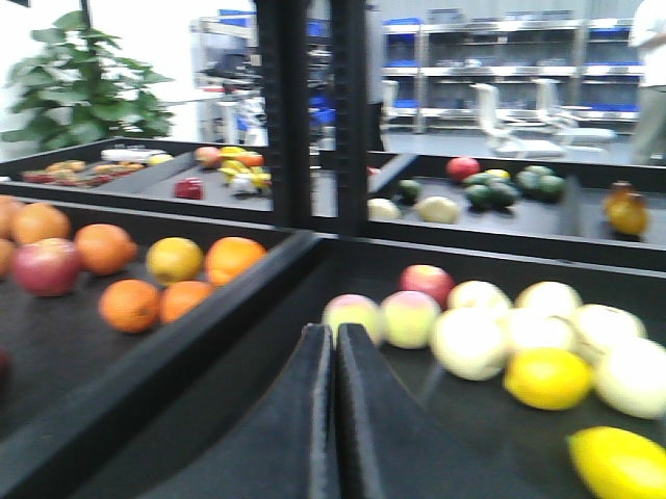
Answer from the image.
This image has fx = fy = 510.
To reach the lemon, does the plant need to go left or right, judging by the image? right
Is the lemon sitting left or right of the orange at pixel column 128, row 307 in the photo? right
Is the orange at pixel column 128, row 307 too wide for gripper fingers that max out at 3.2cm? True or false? True.
